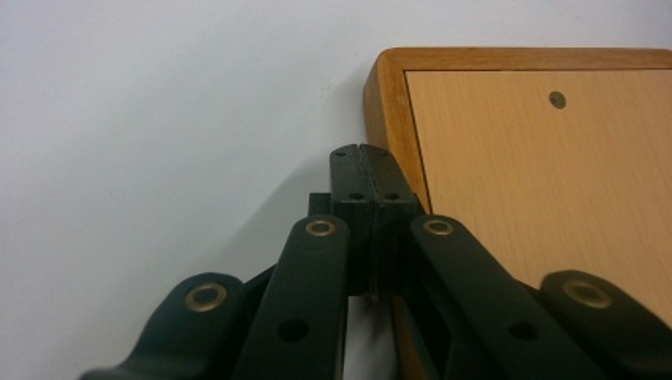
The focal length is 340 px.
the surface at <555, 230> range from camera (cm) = 10.2
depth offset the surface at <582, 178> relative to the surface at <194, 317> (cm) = 5.2
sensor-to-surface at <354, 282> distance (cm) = 8.6
